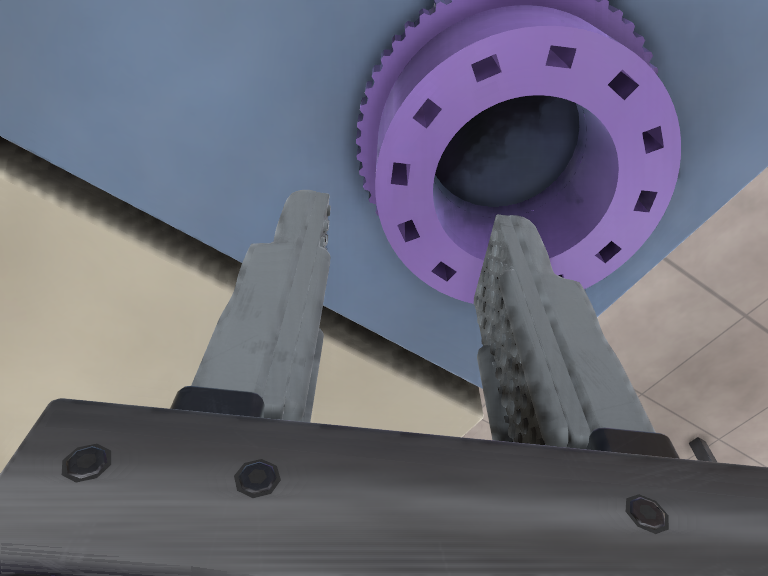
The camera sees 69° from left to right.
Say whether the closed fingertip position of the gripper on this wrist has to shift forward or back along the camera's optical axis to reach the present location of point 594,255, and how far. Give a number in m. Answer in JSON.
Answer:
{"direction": "forward", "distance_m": 0.046}

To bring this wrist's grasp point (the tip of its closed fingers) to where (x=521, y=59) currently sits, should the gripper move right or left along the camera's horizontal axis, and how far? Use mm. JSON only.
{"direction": "right", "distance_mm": 34}

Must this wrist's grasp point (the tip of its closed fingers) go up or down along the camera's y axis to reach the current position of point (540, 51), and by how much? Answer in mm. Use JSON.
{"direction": "up", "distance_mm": 57}

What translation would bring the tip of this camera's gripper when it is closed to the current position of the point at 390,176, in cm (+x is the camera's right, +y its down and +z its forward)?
(-0.4, -2.6, 3.0)

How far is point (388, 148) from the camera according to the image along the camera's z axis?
177 mm

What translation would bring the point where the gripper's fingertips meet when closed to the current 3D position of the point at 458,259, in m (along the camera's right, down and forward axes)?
(0.021, 0.000, 0.048)

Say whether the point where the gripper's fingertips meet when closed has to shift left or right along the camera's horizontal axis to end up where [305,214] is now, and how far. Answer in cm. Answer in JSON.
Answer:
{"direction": "left", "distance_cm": 2.4}

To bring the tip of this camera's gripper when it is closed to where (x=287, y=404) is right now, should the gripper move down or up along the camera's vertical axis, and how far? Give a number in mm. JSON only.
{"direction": "down", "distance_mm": 28}

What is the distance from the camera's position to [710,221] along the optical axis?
44.63 inches

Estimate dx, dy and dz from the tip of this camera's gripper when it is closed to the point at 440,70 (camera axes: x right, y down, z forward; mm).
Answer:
(11, -53, 11)

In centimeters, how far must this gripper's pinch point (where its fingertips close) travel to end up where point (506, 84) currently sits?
5.9

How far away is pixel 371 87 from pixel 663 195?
10.7 centimetres

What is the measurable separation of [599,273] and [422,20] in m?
0.108

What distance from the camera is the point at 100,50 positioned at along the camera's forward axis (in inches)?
8.09

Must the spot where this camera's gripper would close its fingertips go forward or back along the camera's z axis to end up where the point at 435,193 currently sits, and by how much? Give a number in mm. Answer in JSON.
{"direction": "forward", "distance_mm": 58}

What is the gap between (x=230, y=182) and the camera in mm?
235

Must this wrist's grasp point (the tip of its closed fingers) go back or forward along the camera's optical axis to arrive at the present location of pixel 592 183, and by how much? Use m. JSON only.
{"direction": "forward", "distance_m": 0.051}

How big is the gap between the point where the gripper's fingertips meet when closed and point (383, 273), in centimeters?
10.7

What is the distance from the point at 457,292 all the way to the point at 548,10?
98 mm

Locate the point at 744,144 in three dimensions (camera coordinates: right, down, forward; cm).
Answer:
(14.3, -5.7, 22.3)
